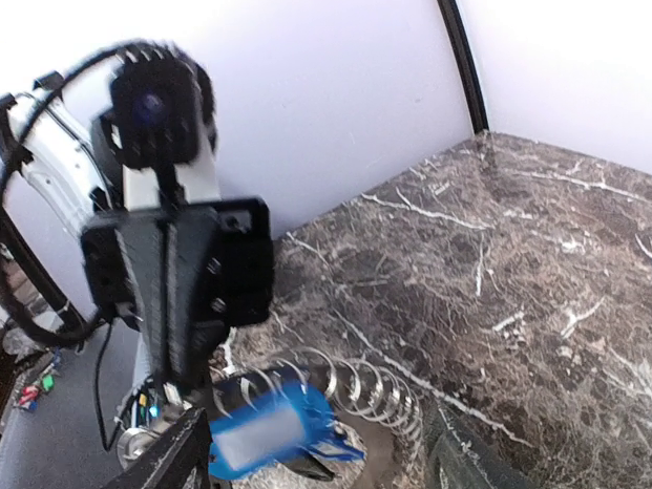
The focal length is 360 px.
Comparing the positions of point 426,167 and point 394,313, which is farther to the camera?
point 426,167

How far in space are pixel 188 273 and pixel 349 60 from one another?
636mm

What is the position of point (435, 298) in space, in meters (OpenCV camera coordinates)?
(0.125, 0.062, 0.397)

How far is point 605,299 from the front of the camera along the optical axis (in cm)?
29.2

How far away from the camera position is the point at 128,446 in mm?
347

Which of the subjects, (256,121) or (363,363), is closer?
(363,363)

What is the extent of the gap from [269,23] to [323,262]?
43.7 centimetres

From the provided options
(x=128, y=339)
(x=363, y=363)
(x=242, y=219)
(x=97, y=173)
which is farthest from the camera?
(x=128, y=339)

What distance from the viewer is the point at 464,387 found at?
11.45 inches

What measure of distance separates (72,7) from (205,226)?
23.73 inches

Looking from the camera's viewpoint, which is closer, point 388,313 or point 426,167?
point 388,313

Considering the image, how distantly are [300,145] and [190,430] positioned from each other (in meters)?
0.633

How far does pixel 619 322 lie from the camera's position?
0.865 feet

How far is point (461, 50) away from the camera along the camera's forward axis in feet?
2.275

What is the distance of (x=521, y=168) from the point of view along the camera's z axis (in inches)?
21.92

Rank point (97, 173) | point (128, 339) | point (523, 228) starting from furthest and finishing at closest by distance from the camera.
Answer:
point (128, 339) → point (523, 228) → point (97, 173)

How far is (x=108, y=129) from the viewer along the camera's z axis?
0.645 ft

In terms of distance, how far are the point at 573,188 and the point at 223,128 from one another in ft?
1.944

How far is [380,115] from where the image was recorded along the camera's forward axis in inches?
27.88

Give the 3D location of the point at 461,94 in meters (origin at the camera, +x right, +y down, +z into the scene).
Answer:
(0.322, -0.353, 0.762)

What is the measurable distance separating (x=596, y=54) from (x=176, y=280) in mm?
665

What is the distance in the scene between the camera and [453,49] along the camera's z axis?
711 millimetres

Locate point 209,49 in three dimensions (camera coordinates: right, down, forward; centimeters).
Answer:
(-20.0, -33.8, 53.9)
